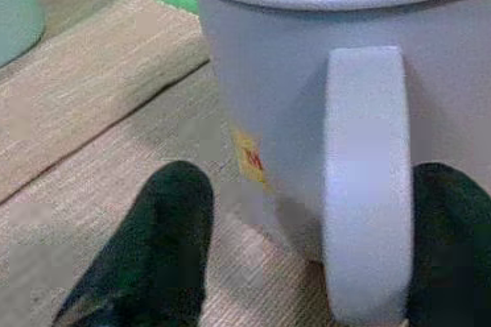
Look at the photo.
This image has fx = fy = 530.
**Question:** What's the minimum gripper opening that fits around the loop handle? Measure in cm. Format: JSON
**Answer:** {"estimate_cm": 1.2}

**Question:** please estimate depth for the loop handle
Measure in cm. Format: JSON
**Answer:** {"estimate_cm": 9.3}

